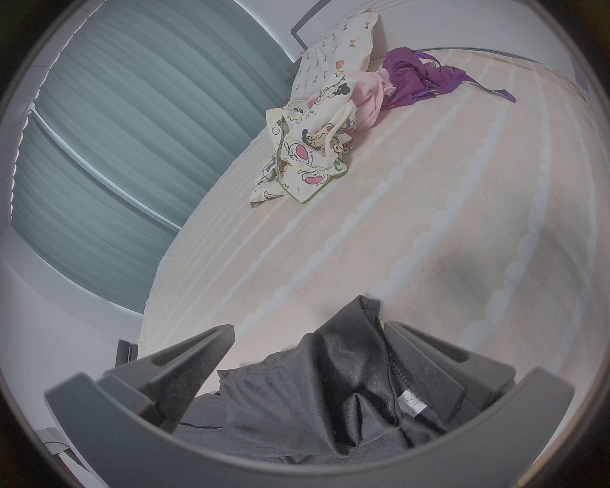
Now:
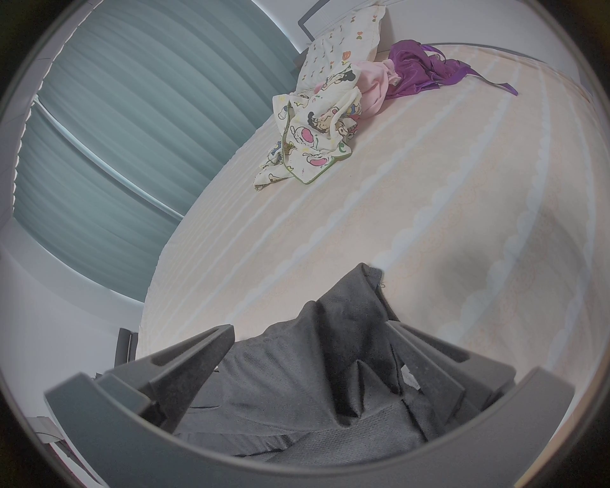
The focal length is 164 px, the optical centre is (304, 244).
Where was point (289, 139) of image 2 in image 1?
[284, 155]
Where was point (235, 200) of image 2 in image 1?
[231, 216]
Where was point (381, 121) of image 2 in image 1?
[376, 134]
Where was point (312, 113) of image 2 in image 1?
[306, 131]
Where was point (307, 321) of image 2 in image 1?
[306, 354]
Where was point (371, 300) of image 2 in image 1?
[369, 333]
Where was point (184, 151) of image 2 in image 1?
[180, 163]
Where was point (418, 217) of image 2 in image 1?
[417, 244]
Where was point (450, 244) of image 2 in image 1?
[450, 273]
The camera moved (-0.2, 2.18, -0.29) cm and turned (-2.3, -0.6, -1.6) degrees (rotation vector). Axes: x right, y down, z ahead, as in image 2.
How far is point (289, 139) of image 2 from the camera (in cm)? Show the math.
In image 1: (284, 155)
Lens distortion: too large to triangulate
Estimated depth ≈ 27.3 cm
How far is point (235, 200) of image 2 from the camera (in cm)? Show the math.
In image 1: (231, 216)
Lens distortion: small
Corrected for the turn = (231, 216) rotated by (2.3, 0.6, 1.6) degrees = (233, 207)
Parallax in y = 207 - 200 = 7 px, too small to triangulate
Estimated depth ≈ 43.2 cm
